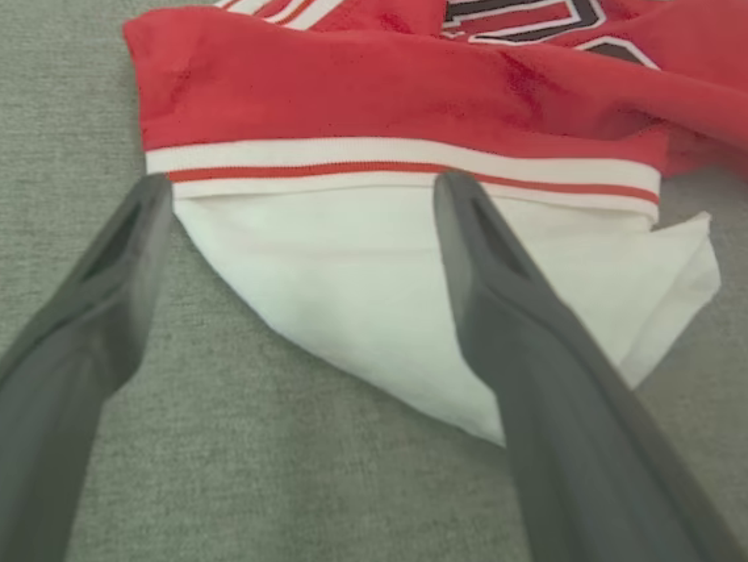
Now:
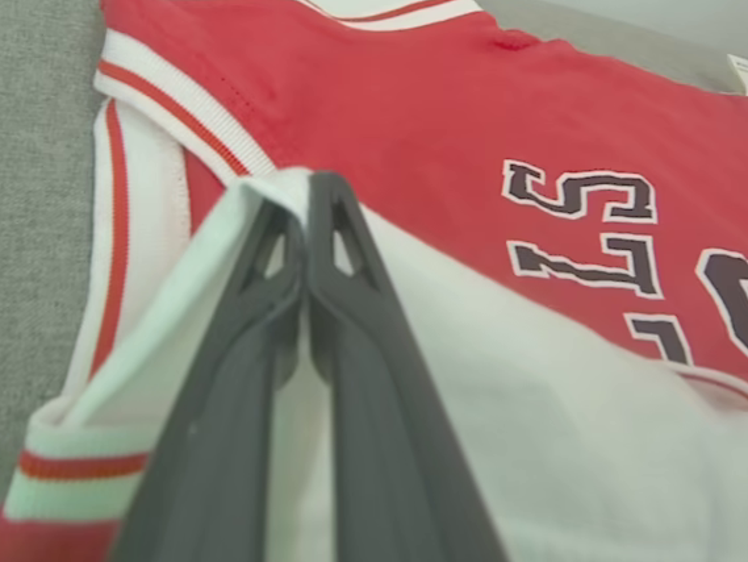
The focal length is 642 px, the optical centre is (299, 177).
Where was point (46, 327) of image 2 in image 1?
out of view
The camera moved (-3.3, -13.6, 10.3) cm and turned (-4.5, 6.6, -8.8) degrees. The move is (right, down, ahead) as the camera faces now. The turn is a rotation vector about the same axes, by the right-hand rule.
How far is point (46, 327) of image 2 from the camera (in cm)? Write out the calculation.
In image 1: out of view, so can't triangulate
Depth by eye ~ 13.7 cm
